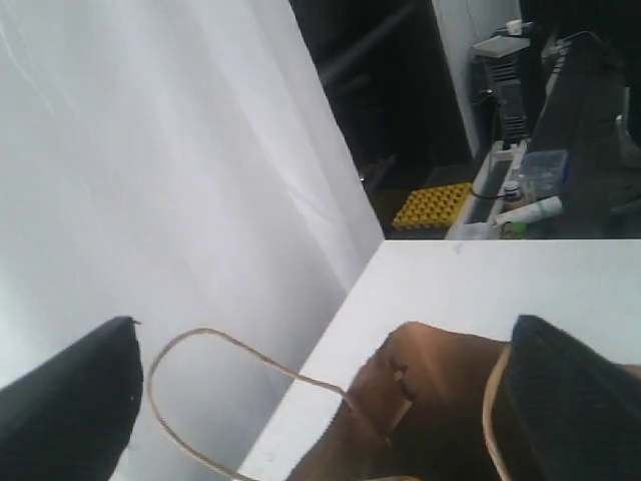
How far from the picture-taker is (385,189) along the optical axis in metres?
2.967

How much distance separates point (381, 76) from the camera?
2.853 metres

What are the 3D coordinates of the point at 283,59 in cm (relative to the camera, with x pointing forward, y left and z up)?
(85.3, 6.1, 27.5)

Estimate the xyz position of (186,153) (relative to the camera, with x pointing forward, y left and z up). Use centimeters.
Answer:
(68.8, 18.5, 9.1)

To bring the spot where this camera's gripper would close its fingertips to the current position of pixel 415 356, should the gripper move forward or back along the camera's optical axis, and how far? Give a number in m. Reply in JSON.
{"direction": "forward", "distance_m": 0.218}

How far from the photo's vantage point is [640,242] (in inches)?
27.42

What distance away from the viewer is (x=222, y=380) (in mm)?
727

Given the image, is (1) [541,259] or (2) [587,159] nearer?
(1) [541,259]

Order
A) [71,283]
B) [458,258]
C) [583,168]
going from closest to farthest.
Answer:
[71,283] → [458,258] → [583,168]

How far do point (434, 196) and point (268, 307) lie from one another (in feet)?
6.420

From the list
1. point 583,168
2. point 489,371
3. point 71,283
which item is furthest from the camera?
point 583,168

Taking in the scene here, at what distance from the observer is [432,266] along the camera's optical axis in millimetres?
845

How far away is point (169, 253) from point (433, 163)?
2.546 metres

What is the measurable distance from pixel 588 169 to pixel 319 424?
2.223 metres

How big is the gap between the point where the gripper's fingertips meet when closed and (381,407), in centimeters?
24.7

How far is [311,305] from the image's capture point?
89.8 centimetres

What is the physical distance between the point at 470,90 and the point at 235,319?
241.2 cm

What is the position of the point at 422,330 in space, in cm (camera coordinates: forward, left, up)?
(32.8, -6.8, -7.4)

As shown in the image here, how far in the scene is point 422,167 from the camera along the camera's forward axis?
3052 mm

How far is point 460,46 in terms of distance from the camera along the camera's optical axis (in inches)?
104.78

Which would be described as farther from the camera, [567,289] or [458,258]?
[458,258]

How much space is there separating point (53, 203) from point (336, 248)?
53.7cm

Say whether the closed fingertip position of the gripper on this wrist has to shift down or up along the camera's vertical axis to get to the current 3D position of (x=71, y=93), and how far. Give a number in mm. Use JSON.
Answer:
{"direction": "up", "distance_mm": 174}

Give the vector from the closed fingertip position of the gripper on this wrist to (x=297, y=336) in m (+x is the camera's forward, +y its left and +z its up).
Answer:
(0.743, 0.039, -0.173)

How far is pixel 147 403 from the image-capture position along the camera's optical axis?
2.069ft

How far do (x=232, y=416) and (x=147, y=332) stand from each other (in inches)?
8.01

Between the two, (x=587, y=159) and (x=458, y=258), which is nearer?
(x=458, y=258)
